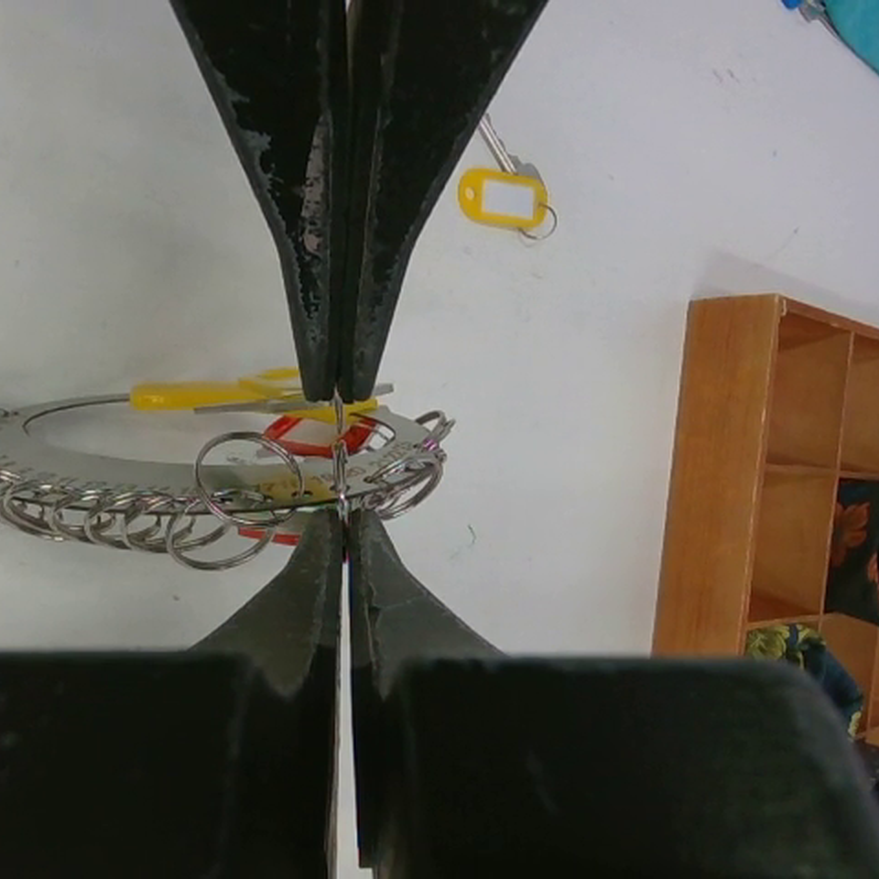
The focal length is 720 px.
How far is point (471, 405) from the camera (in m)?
0.314
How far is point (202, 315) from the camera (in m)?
0.244
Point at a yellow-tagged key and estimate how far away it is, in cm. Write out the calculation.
Pixel: (493, 196)
Edge pixels: (497, 226), (506, 172)
Size in the image = sqrt((506 - 497)^2 + (226 - 172)^2) = 55 px
True size: about 2.4 cm
Distance from the camera = focal length * true size / size in the image = 720 * 2.4 / 55 = 31.4 cm
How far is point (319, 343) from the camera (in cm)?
11.3
